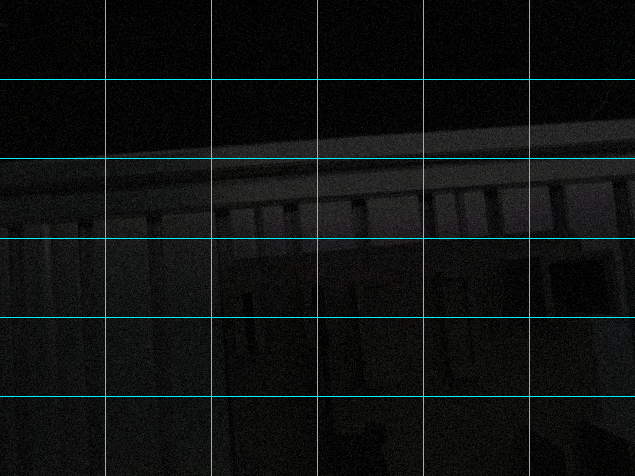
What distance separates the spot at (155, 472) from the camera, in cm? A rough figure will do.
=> 25 cm
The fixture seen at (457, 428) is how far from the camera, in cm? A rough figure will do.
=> 25 cm
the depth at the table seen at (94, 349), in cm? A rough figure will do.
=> 25 cm
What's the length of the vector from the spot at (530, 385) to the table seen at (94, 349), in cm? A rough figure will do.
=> 25 cm
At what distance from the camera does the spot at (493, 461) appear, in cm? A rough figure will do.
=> 24 cm
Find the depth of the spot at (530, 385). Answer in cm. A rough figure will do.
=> 25 cm
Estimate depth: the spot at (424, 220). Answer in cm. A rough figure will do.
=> 26 cm
